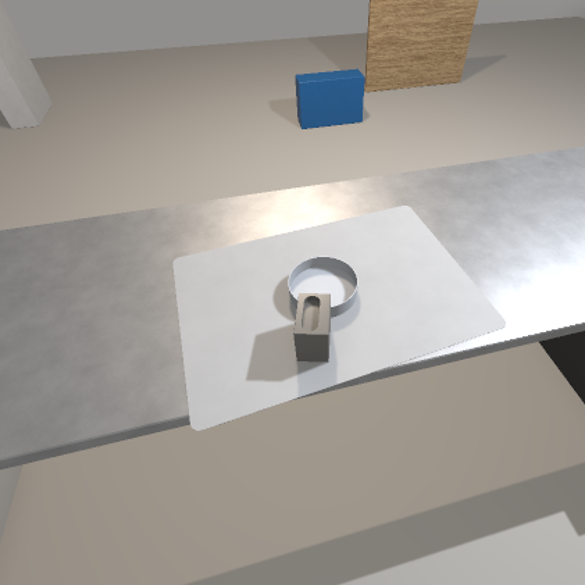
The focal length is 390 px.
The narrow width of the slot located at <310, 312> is 2.5 cm.
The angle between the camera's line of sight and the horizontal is 49°.
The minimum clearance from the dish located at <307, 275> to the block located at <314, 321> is 0.7 cm.
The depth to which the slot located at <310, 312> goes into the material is 1.1 cm.
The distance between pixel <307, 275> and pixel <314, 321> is 16.2 cm.
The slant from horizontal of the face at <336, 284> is 0°.
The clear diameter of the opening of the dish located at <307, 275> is 12.1 cm.
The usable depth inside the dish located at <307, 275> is 2.5 cm.
